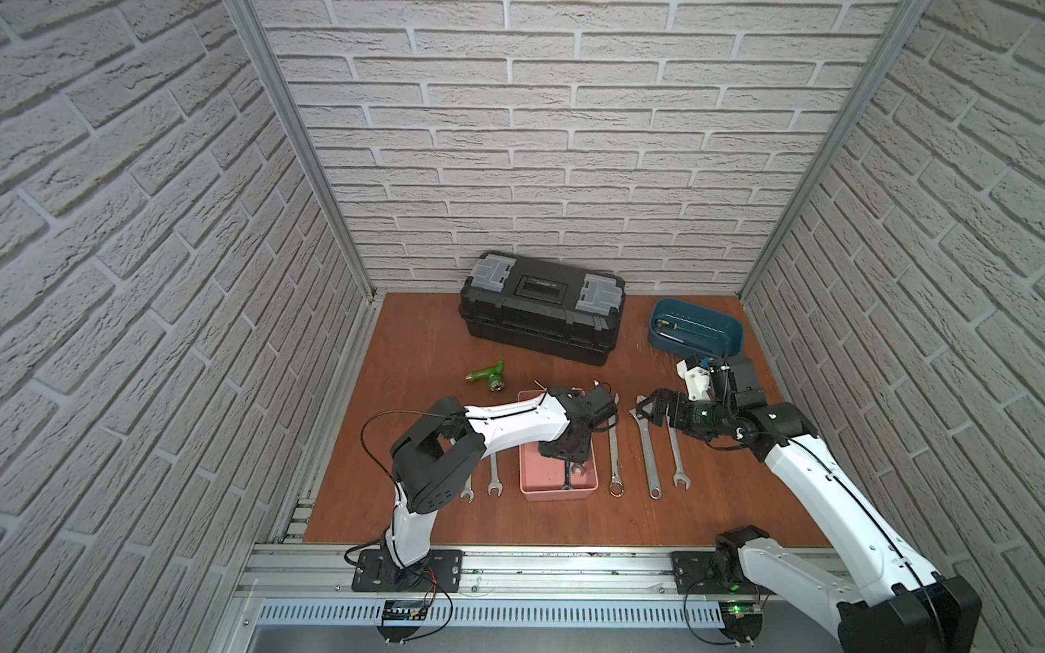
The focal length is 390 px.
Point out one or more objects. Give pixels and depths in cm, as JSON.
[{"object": "black plastic toolbox", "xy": [509, 301], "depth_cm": 97.2}]
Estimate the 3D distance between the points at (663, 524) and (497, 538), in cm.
34.2
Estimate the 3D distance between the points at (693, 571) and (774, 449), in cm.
38.1
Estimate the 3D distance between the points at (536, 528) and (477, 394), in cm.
35.2
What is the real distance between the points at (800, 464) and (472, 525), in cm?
60.8
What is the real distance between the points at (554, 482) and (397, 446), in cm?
44.7
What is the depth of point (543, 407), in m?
0.605
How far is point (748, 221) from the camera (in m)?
1.074
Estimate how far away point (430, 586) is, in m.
0.736
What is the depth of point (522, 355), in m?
1.078
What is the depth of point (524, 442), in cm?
59.2
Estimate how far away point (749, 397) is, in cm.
59.6
